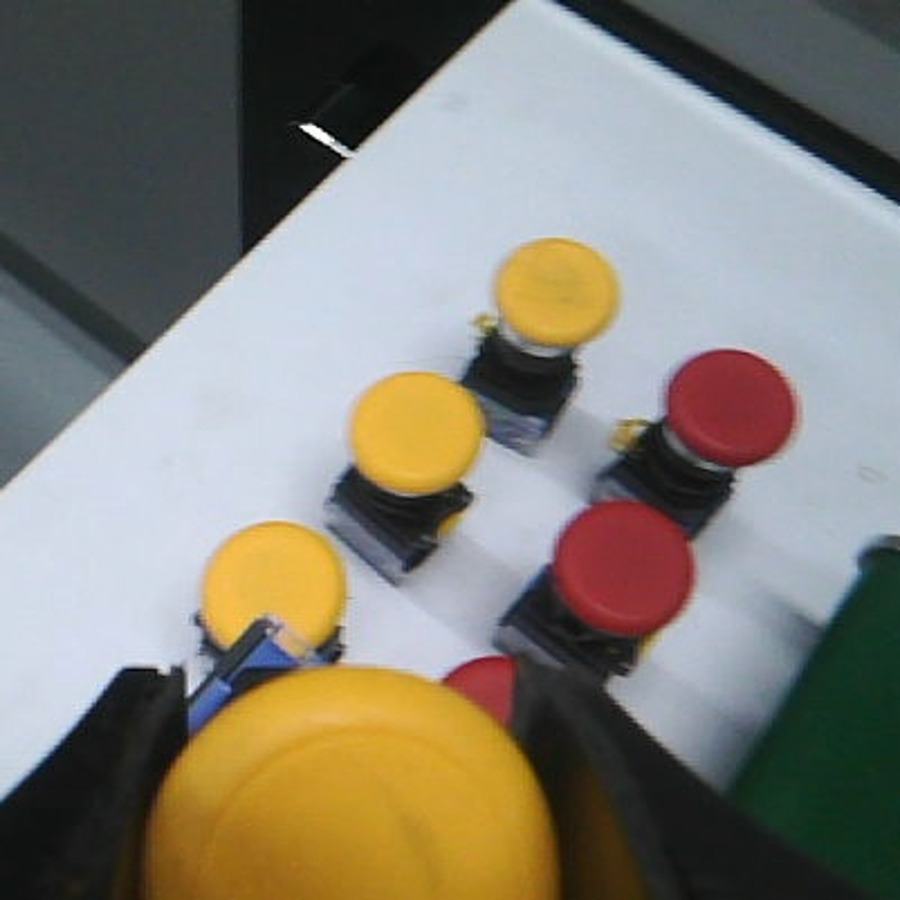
Operator: The red button at (732, 405): how wide? I need it in cm. Leave out the unit.
Robot: 3.6
Operator: What's the 3D distance the red button at (732, 405) to the yellow round-capped button at (418, 427)? I need it in cm. Leave out the unit.
Robot: 9.0
Operator: How far into the scene is the yellow round-capped button at (418, 427), counting from the camera? I need it in cm. Leave out the unit.
Robot: 30.4
